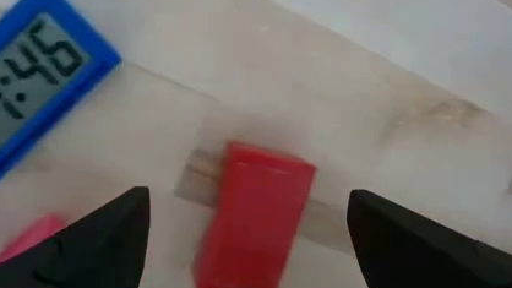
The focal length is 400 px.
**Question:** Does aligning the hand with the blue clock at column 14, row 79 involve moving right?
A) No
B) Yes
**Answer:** A

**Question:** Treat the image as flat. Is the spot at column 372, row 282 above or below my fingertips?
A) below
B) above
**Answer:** A

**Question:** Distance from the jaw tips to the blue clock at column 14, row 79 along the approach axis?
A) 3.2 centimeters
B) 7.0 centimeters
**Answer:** A

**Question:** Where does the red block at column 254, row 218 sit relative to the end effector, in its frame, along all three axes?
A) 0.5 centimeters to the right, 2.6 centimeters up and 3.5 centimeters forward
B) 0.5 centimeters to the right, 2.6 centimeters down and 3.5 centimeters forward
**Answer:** B

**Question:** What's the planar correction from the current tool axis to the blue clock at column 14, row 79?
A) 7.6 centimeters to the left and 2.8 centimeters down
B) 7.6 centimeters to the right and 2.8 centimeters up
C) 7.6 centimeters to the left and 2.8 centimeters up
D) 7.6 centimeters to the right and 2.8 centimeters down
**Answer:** C

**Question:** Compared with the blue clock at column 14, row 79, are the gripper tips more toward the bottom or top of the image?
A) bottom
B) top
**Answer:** A

